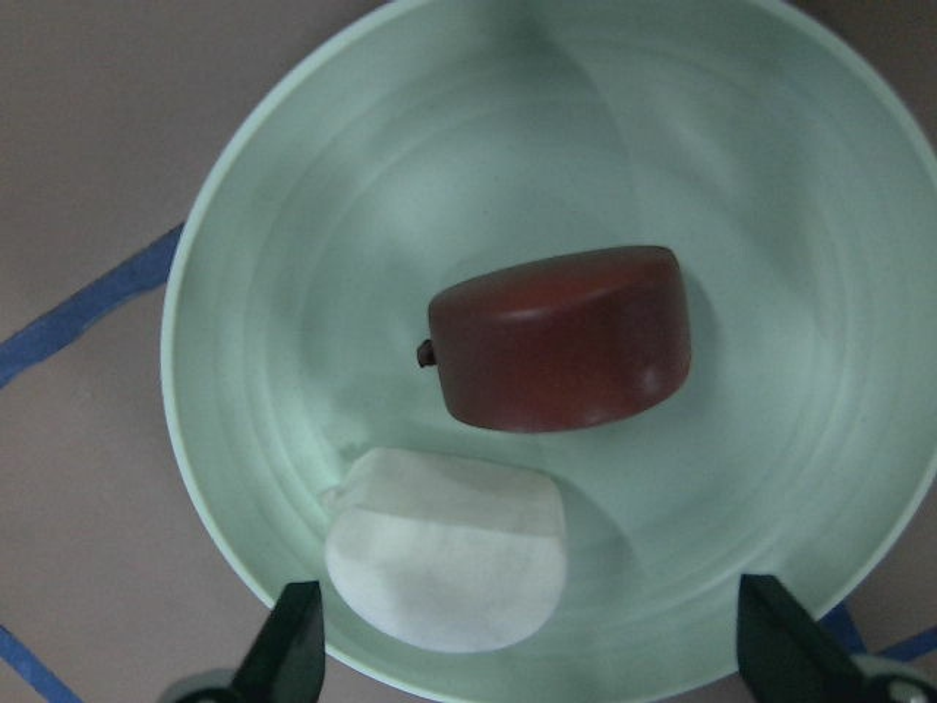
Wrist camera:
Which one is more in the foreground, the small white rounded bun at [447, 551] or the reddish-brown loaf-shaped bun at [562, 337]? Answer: the reddish-brown loaf-shaped bun
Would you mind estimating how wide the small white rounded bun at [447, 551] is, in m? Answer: 0.062 m
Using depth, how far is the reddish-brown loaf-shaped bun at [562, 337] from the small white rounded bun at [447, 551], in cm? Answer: 6.3 cm
